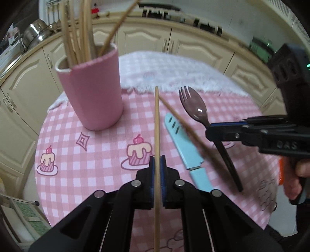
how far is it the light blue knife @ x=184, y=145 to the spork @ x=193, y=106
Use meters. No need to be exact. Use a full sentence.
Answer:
The light blue knife @ x=184, y=145 and the spork @ x=193, y=106 are 0.06 m apart.
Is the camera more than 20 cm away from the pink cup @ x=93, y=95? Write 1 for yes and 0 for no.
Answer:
0
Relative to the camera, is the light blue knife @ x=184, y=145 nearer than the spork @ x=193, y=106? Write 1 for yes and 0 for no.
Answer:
0
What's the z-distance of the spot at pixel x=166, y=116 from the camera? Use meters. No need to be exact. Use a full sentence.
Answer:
The distance between the lens and the spot at pixel x=166, y=116 is 0.20 m.
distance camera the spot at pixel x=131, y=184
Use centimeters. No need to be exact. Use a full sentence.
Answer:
The distance from the camera to the spot at pixel x=131, y=184 is 8 cm.
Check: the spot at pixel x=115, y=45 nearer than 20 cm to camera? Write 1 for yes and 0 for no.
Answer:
1
